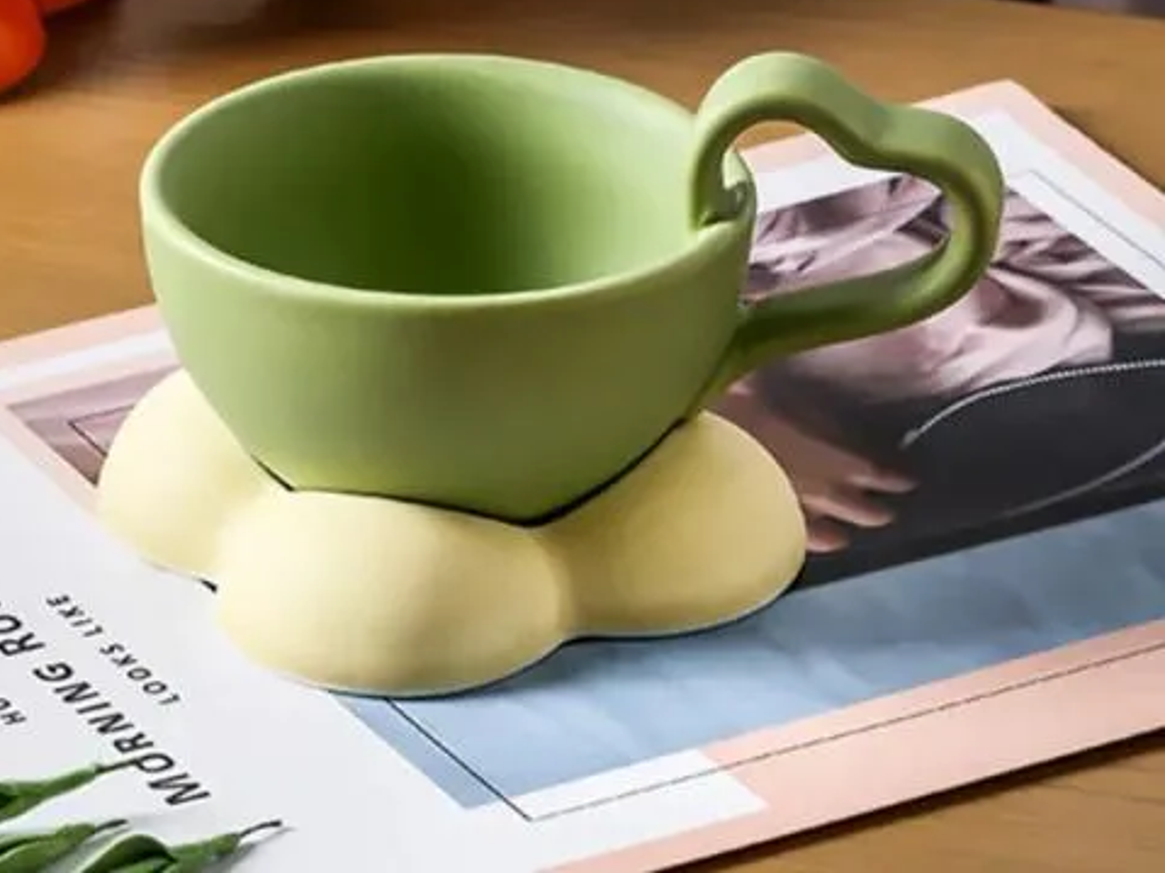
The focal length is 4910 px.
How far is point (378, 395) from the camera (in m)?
0.75
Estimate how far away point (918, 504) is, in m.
0.79
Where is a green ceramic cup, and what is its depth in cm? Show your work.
Position in the image: (509, 261)
Edges: (159, 297), (998, 217)
Size in the image = sqrt((998 - 159)^2 + (297 - 217)^2) = 843 px
Physical size ≈ 13.2 cm
Distance from the camera = focal length * physical size / size in the image = 4910 * 13.2 / 843 = 76.9 cm
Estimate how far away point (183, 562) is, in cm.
77.6
